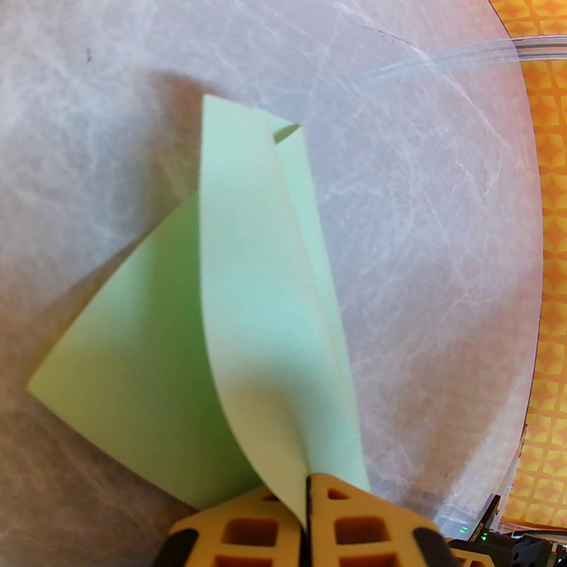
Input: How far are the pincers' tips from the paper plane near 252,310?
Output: approximately 4.8 cm
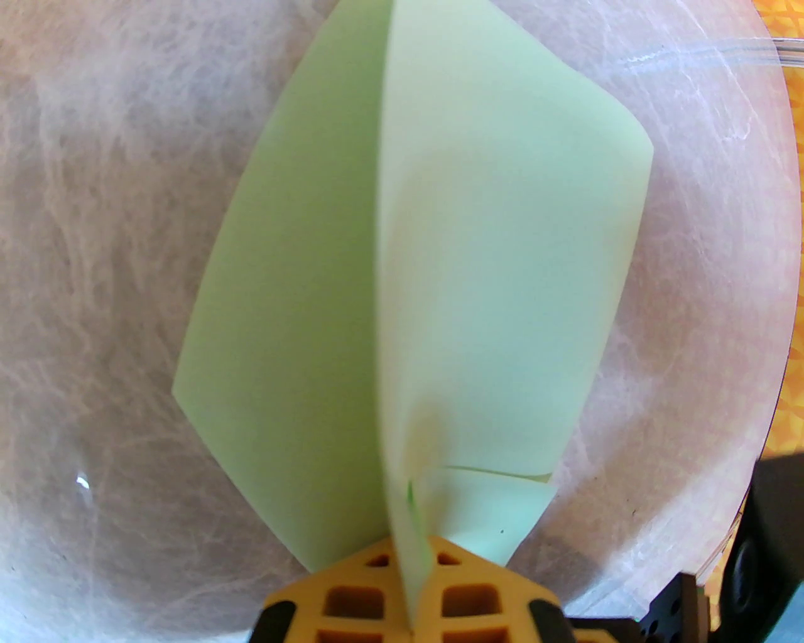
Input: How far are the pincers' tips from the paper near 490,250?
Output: approximately 6.8 cm
